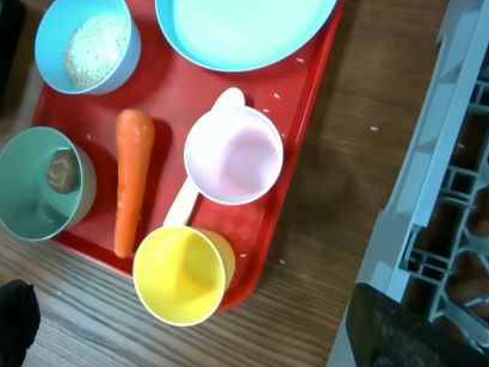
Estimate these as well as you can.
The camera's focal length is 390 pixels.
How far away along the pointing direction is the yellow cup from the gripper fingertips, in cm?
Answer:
22.2
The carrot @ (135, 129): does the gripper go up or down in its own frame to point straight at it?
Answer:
down
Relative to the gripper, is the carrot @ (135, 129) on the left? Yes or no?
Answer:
yes
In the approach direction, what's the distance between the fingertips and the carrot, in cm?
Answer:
28.2
